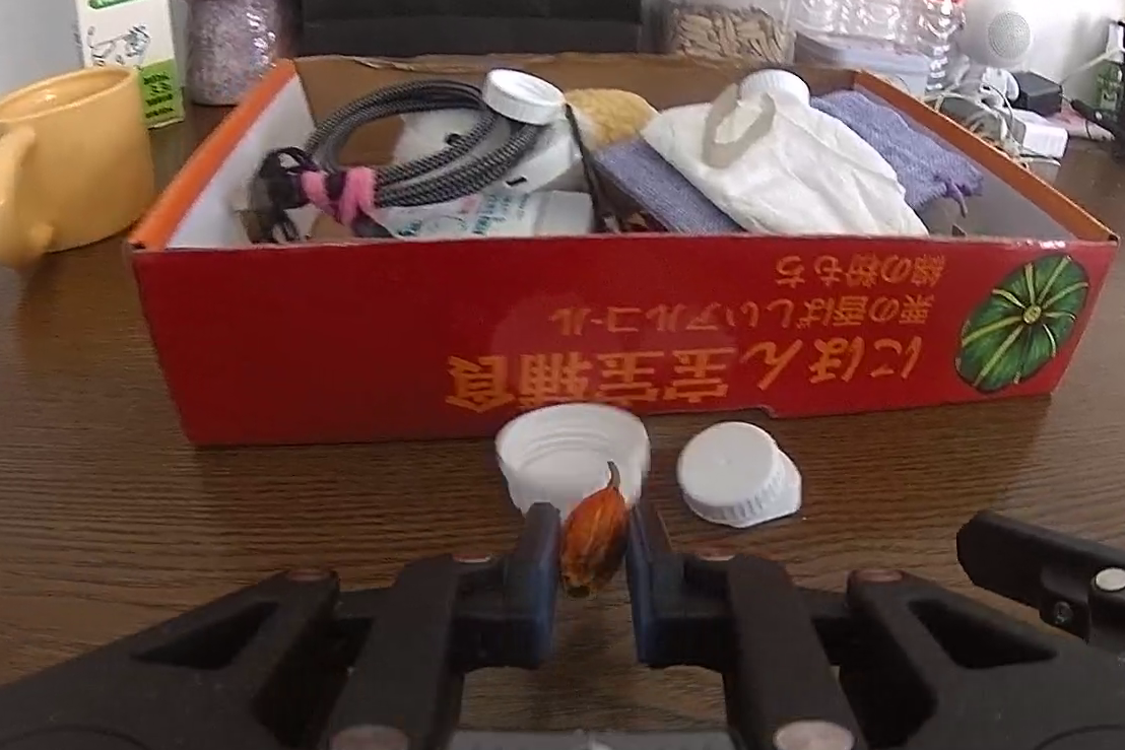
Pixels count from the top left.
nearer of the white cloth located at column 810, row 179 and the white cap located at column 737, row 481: white cap
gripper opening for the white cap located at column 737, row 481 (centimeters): 3.2
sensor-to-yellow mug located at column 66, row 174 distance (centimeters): 30.6
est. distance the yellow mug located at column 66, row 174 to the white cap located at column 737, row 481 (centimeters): 34.1
